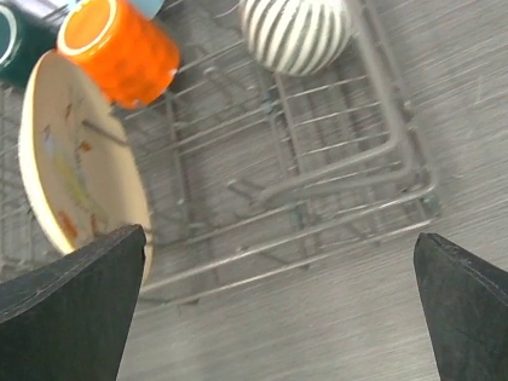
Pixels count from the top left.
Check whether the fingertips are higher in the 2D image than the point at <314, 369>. yes
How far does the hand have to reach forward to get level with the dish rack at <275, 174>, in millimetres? 229 millimetres
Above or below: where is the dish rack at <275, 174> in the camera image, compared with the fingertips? above
